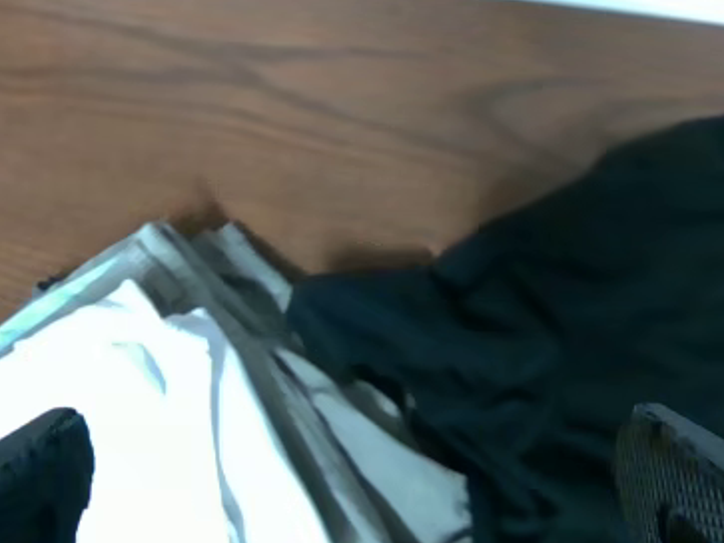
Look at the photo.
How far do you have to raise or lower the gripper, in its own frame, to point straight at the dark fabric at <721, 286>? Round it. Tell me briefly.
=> The gripper should go 15 centimeters down.
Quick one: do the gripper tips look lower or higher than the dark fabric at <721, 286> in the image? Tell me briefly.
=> The gripper tips are lower in the image.
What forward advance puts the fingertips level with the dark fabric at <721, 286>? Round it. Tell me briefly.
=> 27 centimeters from the fingertips.
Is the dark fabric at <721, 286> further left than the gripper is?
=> No.
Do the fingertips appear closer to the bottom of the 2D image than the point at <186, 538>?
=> No.
